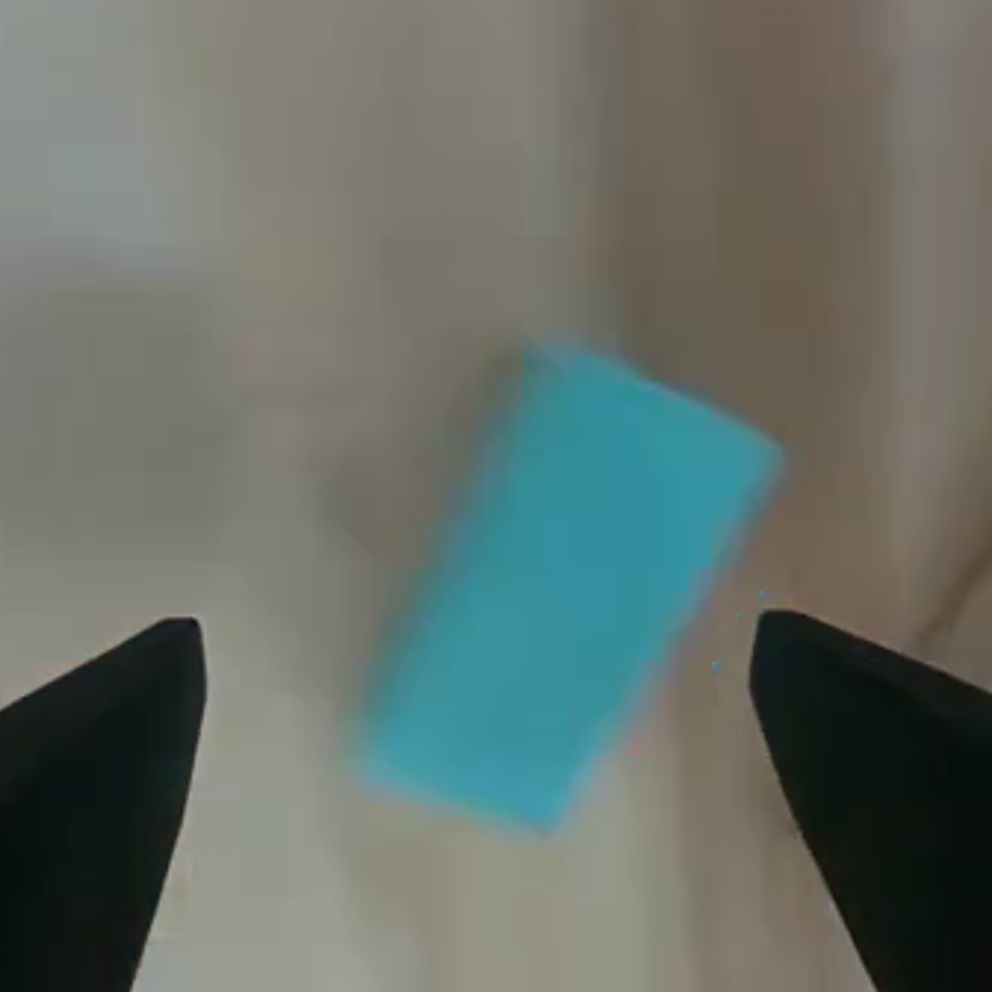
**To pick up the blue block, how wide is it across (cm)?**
~3.4 centimeters.

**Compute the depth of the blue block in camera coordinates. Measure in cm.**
~12.4 centimeters.

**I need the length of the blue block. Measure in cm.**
~6.5 centimeters.

